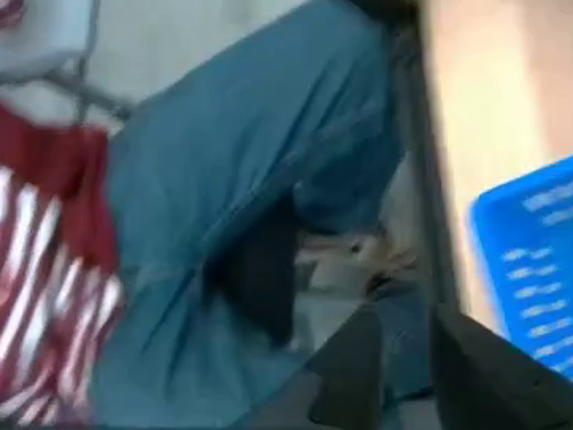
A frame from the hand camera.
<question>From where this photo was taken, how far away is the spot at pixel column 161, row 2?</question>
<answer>about 178.2 cm</answer>
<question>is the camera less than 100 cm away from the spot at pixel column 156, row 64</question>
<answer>no</answer>
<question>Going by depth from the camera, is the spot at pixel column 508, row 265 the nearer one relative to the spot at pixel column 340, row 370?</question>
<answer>no</answer>
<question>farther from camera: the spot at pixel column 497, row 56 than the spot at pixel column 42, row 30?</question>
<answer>no</answer>
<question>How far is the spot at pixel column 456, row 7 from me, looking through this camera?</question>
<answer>about 25.3 cm</answer>
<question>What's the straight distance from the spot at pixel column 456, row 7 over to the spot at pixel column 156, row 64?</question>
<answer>about 162.7 cm</answer>
